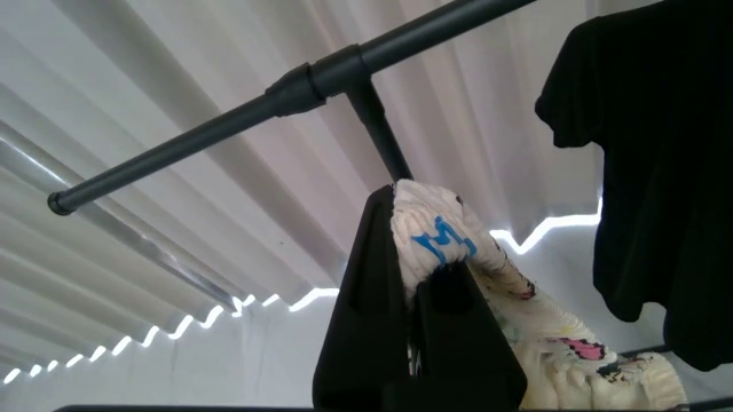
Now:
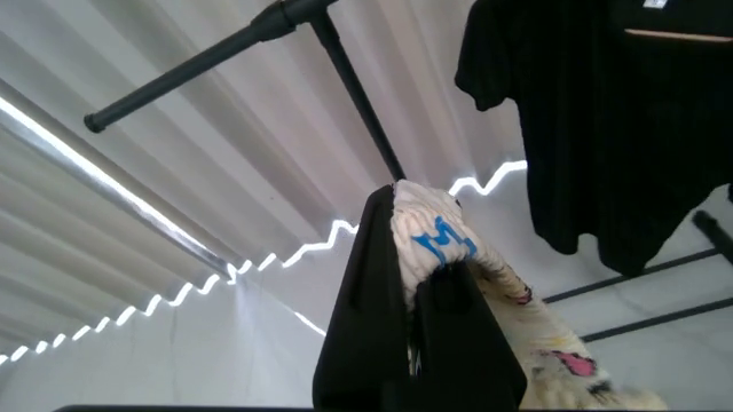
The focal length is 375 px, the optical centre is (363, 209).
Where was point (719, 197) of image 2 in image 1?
out of view
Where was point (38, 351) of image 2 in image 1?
[32, 374]
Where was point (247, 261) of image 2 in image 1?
[251, 296]
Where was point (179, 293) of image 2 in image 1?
[179, 326]
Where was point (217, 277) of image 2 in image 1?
[220, 309]
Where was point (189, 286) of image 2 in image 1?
[190, 319]
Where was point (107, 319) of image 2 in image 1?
[102, 349]
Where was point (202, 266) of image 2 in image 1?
[204, 297]
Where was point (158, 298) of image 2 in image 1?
[156, 329]
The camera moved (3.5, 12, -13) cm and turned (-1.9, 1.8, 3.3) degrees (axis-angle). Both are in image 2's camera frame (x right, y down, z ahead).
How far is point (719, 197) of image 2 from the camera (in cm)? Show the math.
Match in image 1: out of view, so can't triangulate
Depth by eye ≈ 115.0 cm
